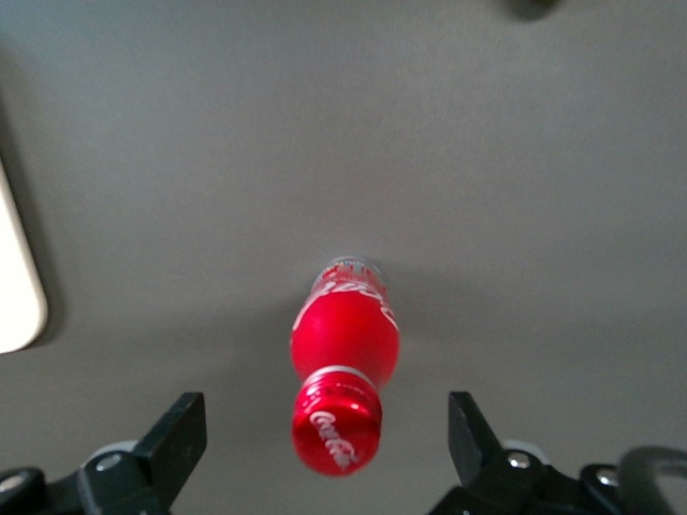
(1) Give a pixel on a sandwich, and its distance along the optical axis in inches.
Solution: This image doesn't seem to have a sandwich in it.
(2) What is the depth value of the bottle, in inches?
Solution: The camera depth at the bottle is 6.6in.
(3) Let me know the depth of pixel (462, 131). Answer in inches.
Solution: In this image, the depth of pixel (462, 131) is roughly 11.2in.
